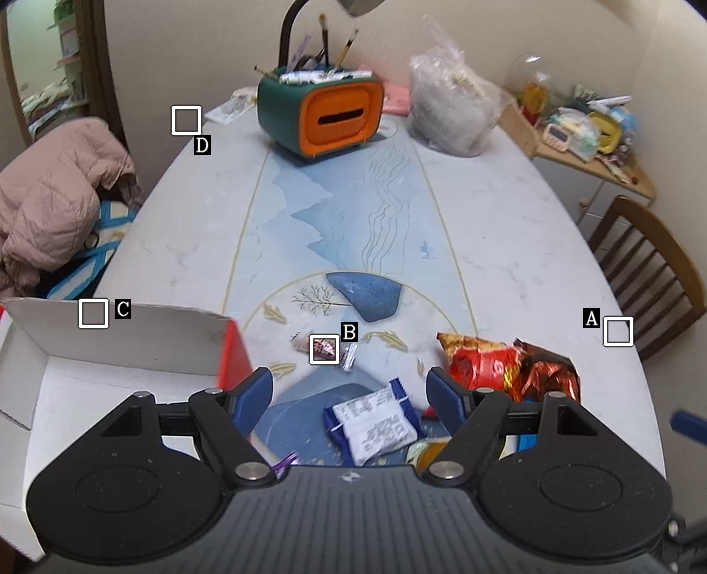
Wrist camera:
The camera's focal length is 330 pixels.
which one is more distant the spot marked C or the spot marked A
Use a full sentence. For the spot marked C versus the spot marked A, the deeper object is the spot marked A.
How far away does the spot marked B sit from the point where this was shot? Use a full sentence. The distance from the camera to the spot marked B is 31.6 cm.
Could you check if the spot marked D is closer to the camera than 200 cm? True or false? true
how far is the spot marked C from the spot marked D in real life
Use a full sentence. The estimated distance from the spot marked C to the spot marked D is 96.2 cm.
